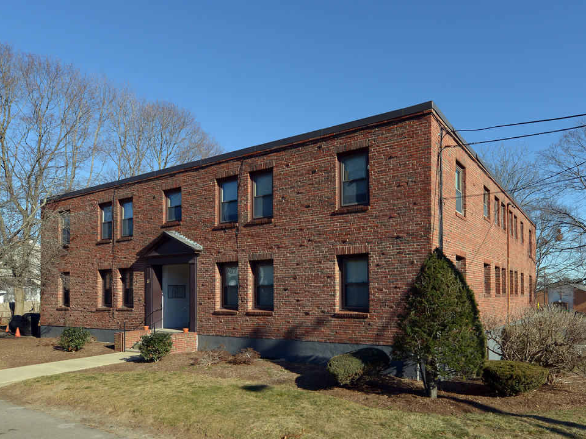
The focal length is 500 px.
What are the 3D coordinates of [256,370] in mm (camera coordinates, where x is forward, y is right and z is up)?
(13303, -984, -4028)

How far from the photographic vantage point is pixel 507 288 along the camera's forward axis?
2128cm

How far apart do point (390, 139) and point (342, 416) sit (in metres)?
7.46

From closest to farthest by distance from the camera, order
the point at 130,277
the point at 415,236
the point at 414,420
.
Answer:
the point at 414,420 < the point at 415,236 < the point at 130,277

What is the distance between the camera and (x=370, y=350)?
11.7 metres

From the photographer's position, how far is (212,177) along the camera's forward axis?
17.6 metres

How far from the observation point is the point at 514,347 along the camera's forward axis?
1151cm

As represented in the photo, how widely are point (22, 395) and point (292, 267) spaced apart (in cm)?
770

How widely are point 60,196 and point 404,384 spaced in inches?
747

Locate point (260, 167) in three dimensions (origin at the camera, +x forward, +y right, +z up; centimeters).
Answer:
(1623, -104, 170)

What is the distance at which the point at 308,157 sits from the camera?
49.4ft

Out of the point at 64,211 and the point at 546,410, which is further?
the point at 64,211

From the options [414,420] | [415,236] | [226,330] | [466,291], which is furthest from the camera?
[226,330]

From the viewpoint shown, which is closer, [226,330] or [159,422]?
[159,422]

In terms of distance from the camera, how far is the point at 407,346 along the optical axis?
33.8 feet

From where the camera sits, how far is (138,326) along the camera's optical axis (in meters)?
19.3

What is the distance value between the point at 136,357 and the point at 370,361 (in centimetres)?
850

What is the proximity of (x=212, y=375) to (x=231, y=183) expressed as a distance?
6.90 metres

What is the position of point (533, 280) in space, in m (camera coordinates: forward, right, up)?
(32.43, 15.60, -3.94)

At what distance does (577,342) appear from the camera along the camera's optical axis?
11222 millimetres

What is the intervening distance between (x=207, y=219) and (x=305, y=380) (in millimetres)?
7634

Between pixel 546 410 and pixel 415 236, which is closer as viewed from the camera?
pixel 546 410

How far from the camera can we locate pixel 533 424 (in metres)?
8.38
